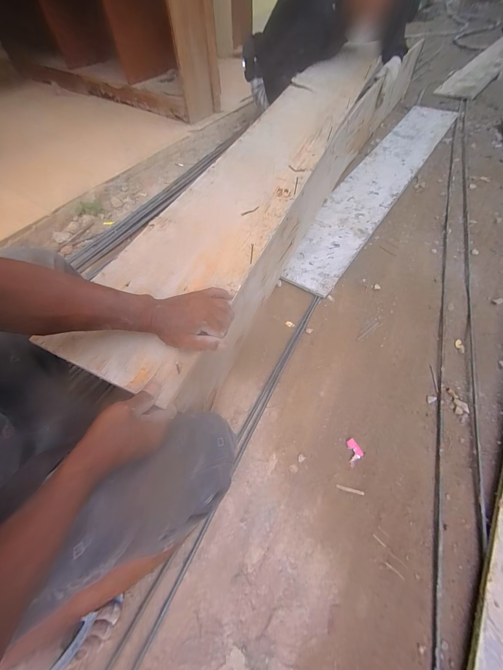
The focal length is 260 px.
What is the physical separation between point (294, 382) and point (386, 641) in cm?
43.7

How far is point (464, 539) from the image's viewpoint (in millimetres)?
496

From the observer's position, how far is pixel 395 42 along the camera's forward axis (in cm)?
96.5

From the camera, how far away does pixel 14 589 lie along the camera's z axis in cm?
21.9

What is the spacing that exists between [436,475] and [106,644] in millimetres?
656

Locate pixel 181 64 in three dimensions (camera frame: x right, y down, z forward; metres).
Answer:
(-0.340, -1.313, 1.158)

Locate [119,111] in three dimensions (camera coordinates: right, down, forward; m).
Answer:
(-0.831, -1.415, 1.526)

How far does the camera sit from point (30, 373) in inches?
15.48

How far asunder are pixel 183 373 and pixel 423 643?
1.868 ft

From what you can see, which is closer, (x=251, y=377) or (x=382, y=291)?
(x=251, y=377)

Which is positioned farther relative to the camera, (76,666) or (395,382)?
(395,382)

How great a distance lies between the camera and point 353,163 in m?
1.176

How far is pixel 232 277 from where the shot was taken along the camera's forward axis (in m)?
0.464

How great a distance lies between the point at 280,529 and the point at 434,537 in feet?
0.936

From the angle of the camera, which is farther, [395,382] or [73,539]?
[395,382]

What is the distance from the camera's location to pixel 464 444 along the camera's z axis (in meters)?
0.582

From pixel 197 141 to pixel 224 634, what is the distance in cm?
173.0

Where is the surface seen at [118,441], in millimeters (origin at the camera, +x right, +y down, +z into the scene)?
(-149, 116, 294)

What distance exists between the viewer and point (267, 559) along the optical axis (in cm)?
48.7

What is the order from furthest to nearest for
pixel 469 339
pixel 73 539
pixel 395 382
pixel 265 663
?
pixel 469 339, pixel 395 382, pixel 265 663, pixel 73 539

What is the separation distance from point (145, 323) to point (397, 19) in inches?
58.71

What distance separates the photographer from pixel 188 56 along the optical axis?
116.8 cm

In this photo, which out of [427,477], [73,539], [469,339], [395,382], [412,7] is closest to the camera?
[73,539]
